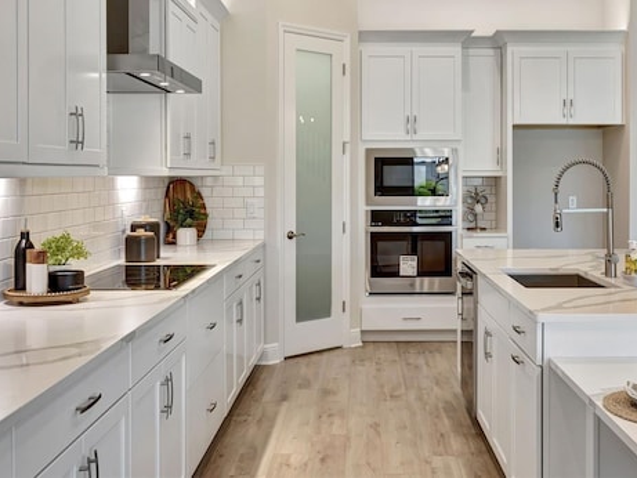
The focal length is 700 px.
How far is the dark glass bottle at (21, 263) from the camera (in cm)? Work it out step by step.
Edge pixels: (27, 229), (14, 289)
Physical size ~ 22.6 cm
Size in pixels = sqrt((27 - 14)**2 + (289 - 229)**2) = 61 px
Distance = focal length * physical size / size in pixels = 700 * 22.6 / 61 = 259.3 cm
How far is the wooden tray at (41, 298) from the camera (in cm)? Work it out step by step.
Edge pixels: (4, 298), (89, 295)
Physical size ~ 30.0 cm
Size in pixels = sqrt((89 - 4)**2 + (298 - 295)**2) = 85 px
Distance = focal length * physical size / size in pixels = 700 * 30.0 / 85 = 247.1 cm
